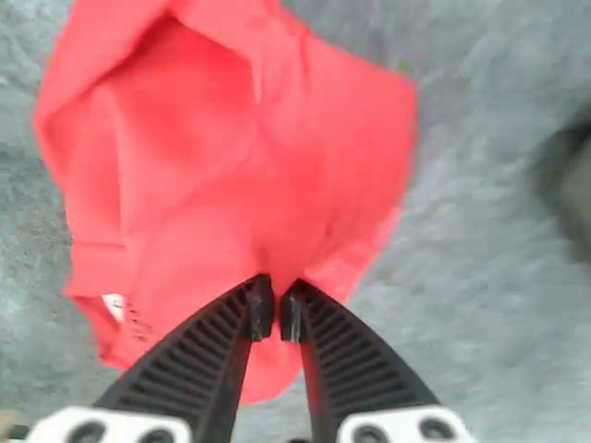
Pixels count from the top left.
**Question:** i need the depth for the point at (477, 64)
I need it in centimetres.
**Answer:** Approximately 18.5 centimetres.

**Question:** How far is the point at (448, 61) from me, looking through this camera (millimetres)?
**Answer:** Approximately 186 millimetres.

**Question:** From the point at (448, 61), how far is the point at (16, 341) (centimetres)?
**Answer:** Approximately 27.6 centimetres.

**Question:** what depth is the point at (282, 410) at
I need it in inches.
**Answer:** Approximately 9.6 inches.

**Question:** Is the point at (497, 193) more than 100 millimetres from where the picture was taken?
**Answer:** Yes.

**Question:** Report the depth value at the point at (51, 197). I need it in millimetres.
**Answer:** Approximately 214 millimetres.

